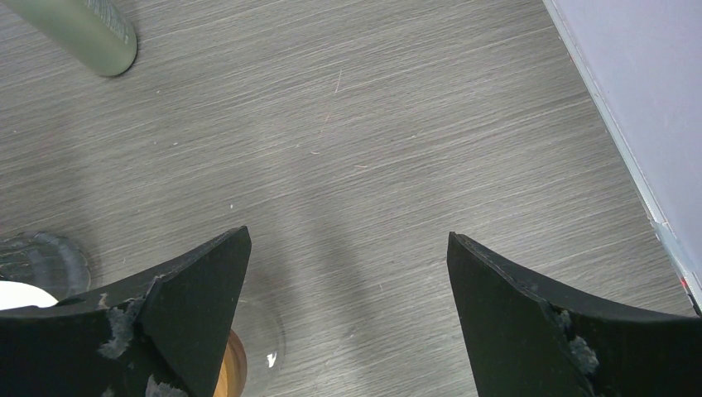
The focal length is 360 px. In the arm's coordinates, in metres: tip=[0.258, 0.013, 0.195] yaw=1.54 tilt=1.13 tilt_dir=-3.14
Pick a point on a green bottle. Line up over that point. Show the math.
Green bottle: at (86, 25)
Where the gripper would land: (365, 268)
Gap right in the picture ≈ -0.247 m
Gap up in the picture ≈ 0.211 m
Picture right, in the arm's axes = (cos(yaw), sin(yaw)) = (cos(1.54), sin(1.54)) = (0.031, 1.000)
Picture up, in the arm's axes = (-sin(yaw), cos(yaw)) = (-1.000, 0.031)
Move = gap right × picture right + gap up × picture up = -0.247 × (0.031, 1.000) + 0.211 × (-1.000, 0.031) = (-0.219, -0.240) m
Goal = tip + move = (0.258, 0.013) + (-0.219, -0.240) = (0.039, -0.227) m
Distance to move = √((-0.219)² + (-0.240)²) = 0.325 m
Lined up already (within 0.02 m)? 0.325 ≥ 0.02, so no
